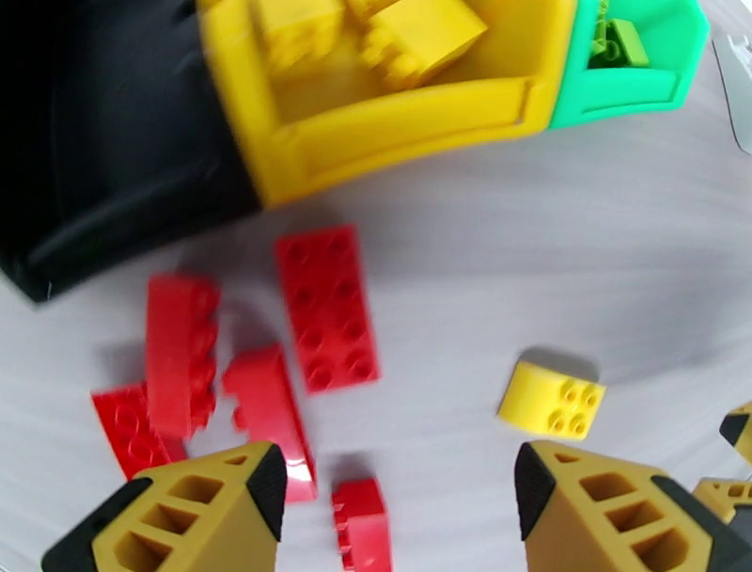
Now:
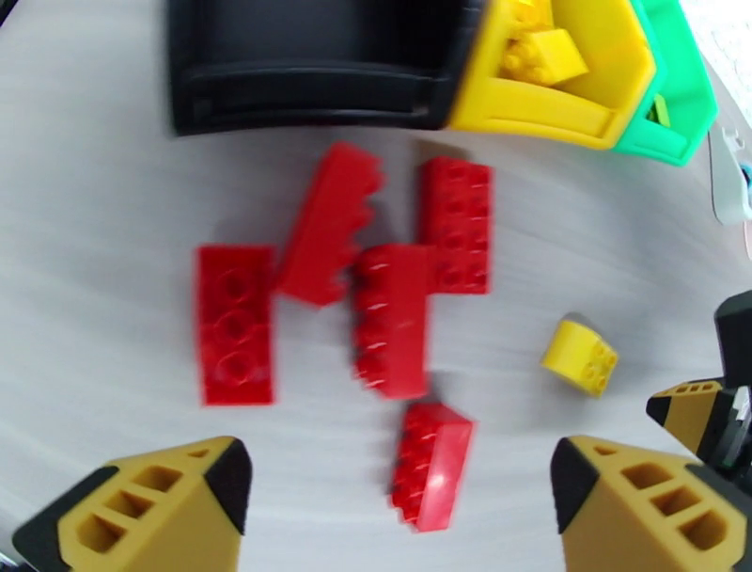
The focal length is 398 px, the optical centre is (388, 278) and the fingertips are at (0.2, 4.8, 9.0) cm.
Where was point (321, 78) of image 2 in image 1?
[102, 225]
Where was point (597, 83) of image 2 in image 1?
[505, 40]
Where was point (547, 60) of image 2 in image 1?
[408, 41]
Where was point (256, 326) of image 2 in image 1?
[154, 449]
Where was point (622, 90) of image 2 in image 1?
[537, 45]
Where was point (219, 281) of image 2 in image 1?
[116, 417]
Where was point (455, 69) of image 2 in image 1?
[219, 148]
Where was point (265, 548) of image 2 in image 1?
out of view
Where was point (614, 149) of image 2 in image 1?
[549, 128]
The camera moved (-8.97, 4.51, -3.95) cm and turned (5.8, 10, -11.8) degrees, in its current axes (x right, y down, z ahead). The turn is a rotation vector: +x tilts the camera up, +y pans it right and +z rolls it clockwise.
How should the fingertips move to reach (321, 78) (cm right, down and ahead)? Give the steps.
Match in image 1: (102, 225)
Lens distortion: too large to triangulate
Estimated depth ≈ 13.5 cm
Right of the camera ≈ -2.5 cm
Down from the camera ≈ -7.6 cm
Offset = (right, down, depth) − fingertips = (-2.5, -7.6, 13.5) − (0.2, 4.8, 9.0) = (-2.7, -12.4, 4.5) cm
Is that point where the fingertips would close? no
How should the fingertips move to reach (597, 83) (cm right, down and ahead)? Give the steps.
Match in image 1: (505, 40)
Lens distortion: too large to triangulate
Estimated depth ≈ 19.8 cm
Right of the camera ≈ 13.1 cm
Down from the camera ≈ -12.2 cm
Offset = (right, down, depth) − fingertips = (13.1, -12.2, 19.8) − (0.2, 4.8, 9.0) = (12.9, -17.0, 10.8) cm
Is that point where the fingertips would close? no
